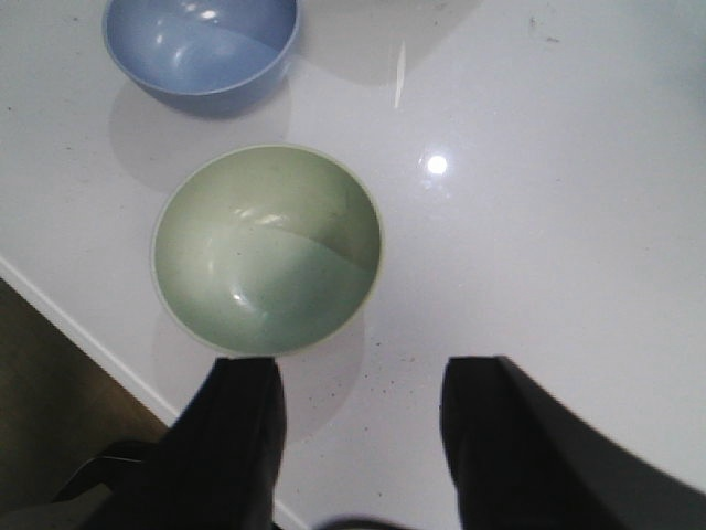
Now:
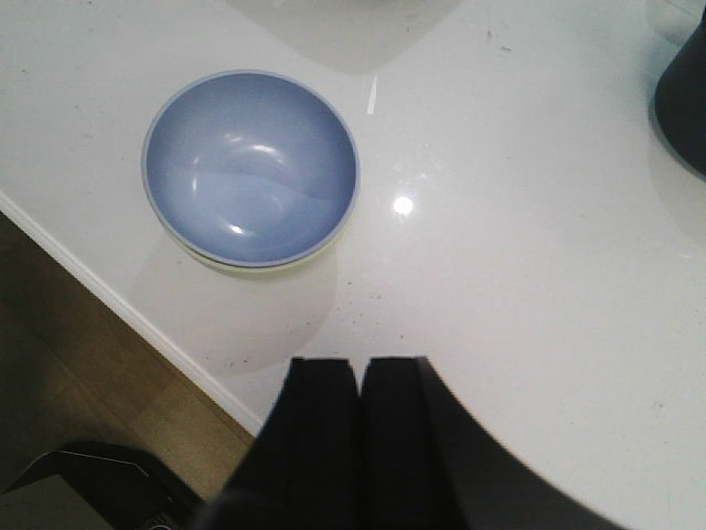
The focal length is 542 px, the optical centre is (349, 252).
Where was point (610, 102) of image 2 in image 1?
[680, 98]
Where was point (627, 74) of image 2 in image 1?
[699, 62]
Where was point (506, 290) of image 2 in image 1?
[561, 345]
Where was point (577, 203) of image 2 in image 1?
[643, 231]
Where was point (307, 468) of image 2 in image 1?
on the gripper
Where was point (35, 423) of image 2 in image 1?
[81, 424]
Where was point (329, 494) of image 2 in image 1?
on the gripper
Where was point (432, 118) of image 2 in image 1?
[468, 134]
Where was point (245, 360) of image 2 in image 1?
hidden
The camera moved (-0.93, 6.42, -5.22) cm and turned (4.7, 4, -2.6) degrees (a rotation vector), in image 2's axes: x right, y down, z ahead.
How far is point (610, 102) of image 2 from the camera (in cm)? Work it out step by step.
Match in image 1: (680, 98)
Lens distortion: small
Corrected for the turn = (680, 98) rotated by (-4.7, -4, 2.6) degrees = (630, 163)
Disparity in y = 163 - 102 = 61 px
Pixels from centre = 163 - 252 = -89 px
Depth = (focal length * move down - pixels from centre * move ahead) / disparity = (542 * 6.42 - (-89) * (-5.22)) / 61 = (3479.64 - 464.58) / 61 = 3015.06 / 61 = 49.4 cm
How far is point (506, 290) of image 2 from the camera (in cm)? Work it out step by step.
Match in image 1: (561, 345)
Lens distortion: small
Corrected for the turn = (561, 345) rotated by (-4.7, -4, 2.6) degrees = (516, 397)
Disparity in y = 397 - 290 = 107 px
Pixels from centre = 397 - 252 = 145 px
Depth = (focal length * move down - pixels from centre * move ahead) / disparity = (542 * 6.42 - 145 * (-5.22)) / 107 = (3479.64 - (-756.9)) / 107 = 4236.54 / 107 = 39.6 cm
